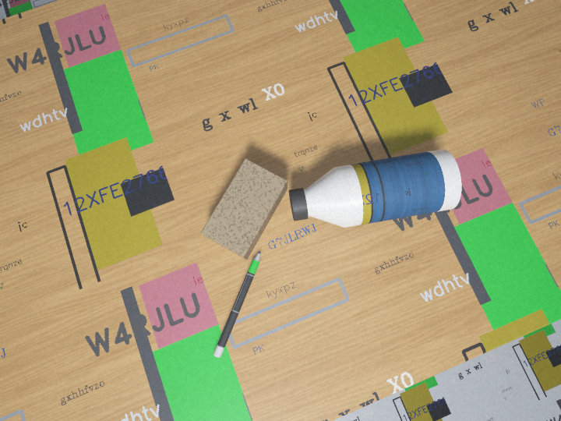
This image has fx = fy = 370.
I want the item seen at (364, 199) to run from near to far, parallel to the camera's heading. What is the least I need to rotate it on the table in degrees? 82
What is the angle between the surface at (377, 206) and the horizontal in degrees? 41
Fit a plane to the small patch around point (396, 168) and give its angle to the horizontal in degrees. 24
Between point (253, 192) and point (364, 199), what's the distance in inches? 4
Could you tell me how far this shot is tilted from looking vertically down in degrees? 12
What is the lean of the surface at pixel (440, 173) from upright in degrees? 89
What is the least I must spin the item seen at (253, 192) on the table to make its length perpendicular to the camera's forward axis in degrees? 61
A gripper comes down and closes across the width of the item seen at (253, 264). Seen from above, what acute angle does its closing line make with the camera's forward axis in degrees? 68
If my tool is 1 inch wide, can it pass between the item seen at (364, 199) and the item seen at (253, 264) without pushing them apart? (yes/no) yes
